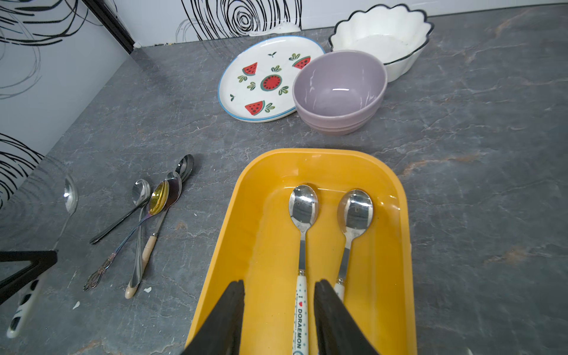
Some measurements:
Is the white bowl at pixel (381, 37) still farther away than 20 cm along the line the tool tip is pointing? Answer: yes
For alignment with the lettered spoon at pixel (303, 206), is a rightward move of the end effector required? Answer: yes
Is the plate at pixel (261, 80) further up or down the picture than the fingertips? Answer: up
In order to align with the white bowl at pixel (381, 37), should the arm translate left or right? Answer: right
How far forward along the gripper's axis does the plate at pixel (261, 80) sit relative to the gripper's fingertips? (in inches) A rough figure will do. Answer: 14
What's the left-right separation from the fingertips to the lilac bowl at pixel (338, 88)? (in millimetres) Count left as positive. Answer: -85
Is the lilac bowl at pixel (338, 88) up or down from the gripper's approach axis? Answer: up
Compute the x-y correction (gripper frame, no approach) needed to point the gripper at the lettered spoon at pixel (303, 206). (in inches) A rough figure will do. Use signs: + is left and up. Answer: -1, -2
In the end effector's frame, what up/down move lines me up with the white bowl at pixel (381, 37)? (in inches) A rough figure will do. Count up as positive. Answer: 5
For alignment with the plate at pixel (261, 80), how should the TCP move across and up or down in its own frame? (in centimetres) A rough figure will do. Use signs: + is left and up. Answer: 4, 7
